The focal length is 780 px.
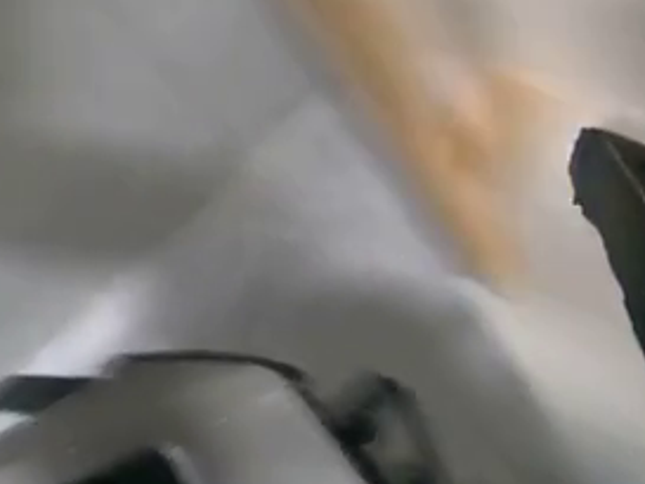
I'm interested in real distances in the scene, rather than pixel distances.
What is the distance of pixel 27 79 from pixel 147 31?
122 mm

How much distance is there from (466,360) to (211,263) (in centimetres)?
31.5

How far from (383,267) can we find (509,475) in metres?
0.23

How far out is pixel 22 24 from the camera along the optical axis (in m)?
0.64

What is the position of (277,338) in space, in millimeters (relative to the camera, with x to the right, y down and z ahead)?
(-49, 100, 826)

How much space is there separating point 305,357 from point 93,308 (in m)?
0.30

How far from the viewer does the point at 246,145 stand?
2.933 feet

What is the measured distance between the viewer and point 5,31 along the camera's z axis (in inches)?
24.91

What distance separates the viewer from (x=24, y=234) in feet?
2.67

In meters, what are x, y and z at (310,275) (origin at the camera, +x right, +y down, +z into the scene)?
(-0.014, 0.034, 0.839)

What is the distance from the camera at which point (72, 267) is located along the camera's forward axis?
2.925 ft

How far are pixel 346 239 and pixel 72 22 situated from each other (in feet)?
1.18

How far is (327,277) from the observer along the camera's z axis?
0.83 metres

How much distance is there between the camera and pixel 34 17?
63.8 cm

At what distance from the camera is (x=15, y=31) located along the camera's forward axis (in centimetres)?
63.7

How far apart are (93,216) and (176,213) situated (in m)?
0.10

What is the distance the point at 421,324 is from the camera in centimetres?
76.9

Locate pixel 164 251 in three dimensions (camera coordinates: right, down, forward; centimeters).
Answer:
(-19.3, 1.1, 93.3)
